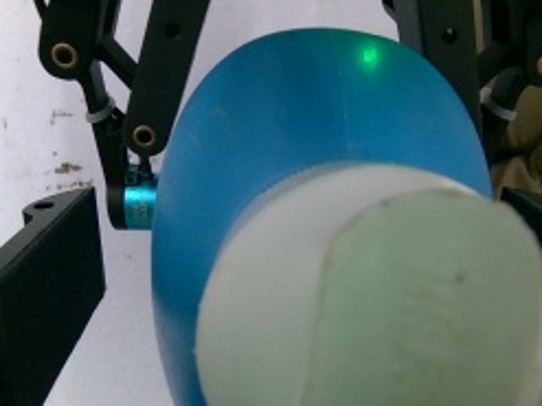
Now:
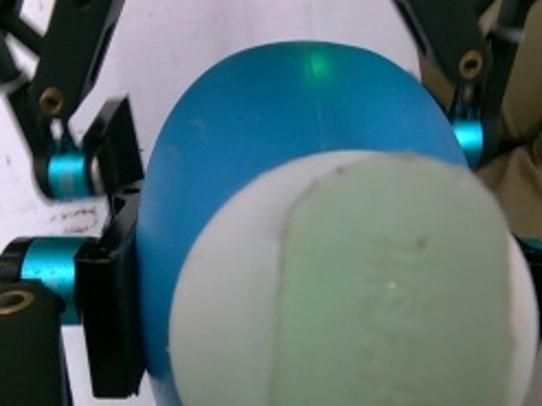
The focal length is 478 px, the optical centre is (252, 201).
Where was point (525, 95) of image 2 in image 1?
[530, 105]
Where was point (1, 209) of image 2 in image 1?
out of view
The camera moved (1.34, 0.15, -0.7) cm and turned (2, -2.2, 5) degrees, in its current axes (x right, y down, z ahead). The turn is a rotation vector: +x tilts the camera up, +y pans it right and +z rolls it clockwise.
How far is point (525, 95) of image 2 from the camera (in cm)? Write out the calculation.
Match in image 1: (530, 105)
Lens distortion: small
Corrected for the turn = (530, 105) rotated by (-2, 2.2, -5) degrees = (544, 95)
Shift in x = 544 - 525 = 19 px
Pixels from centre = 544 - 252 = 292 px
Depth = (focal length * move right - pixels from centre * move ahead) / shift = (478 * 1.34 - 292 * (-0.7)) / 19 = (640.52 - (-204.4)) / 19 = 844.92 / 19 = 44.5 cm
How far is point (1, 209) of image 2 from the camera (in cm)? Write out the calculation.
Match in image 1: out of view, so can't triangulate
Depth: about 31.1 cm
